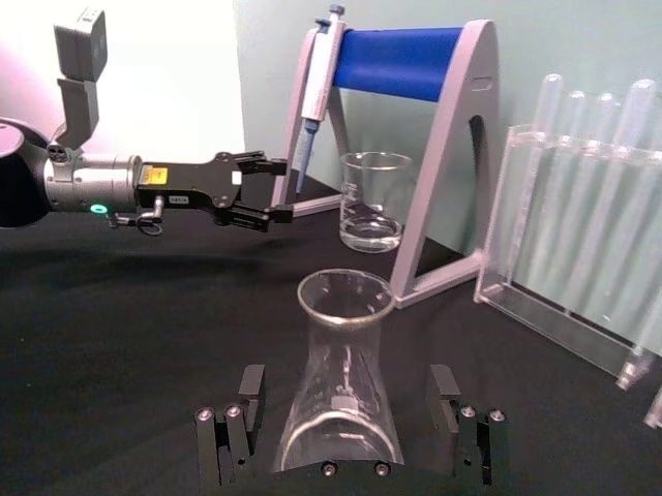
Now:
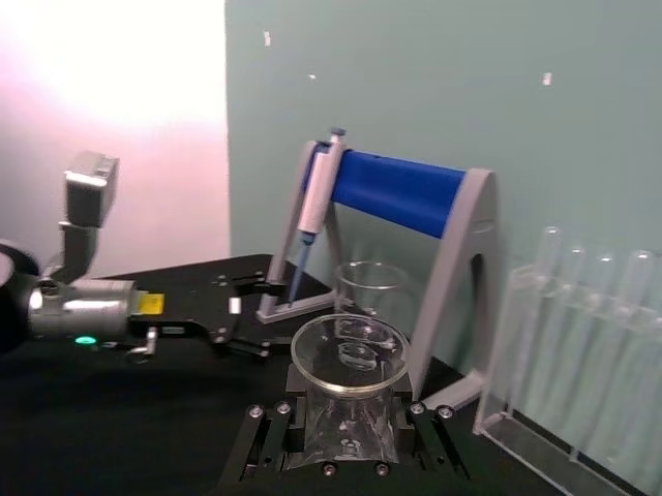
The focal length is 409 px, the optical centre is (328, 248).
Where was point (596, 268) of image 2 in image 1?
[595, 110]
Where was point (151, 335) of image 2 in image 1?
[158, 202]
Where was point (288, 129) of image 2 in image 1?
[293, 30]
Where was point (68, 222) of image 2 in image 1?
[63, 76]
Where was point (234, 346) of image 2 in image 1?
[235, 211]
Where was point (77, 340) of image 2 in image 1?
[91, 208]
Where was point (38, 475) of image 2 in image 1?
[71, 329]
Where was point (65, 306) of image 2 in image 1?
[75, 174]
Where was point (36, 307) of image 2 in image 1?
[49, 175]
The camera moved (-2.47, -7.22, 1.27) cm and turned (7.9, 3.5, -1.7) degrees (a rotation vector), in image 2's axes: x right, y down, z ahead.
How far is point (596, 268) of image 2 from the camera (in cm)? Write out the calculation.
In image 1: (595, 110)
Lens distortion: small
With the camera's turn undone = (595, 110) rotated by (-7.9, -3.5, 1.7) degrees = (555, 181)
Parallax in y = 181 - 268 = -87 px
Pixels from centre = 181 - 248 = -67 px
Depth = (focal length × move down - pixels from centre × move ahead) / parallax = (409 × (-7.22) - (-67) × 1.27) / (-87) = (-2952.98 - (-85.09)) / (-87) = -2867.89 / (-87) = 33.0 cm
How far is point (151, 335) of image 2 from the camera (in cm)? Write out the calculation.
In image 1: (158, 202)
Lens distortion: small
With the camera's turn undone = (158, 202) rotated by (-7.9, -3.5, 1.7) degrees = (130, 253)
Parallax in y = 253 - 335 = -82 px
Pixels from centre = 253 - 248 = 5 px
Depth = (focal length × move down - pixels from centre × move ahead) / parallax = (409 × (-7.22) - 5 × 1.27) / (-82) = (-2952.98 - 6.35) / (-82) = -2959.33 / (-82) = 36.1 cm
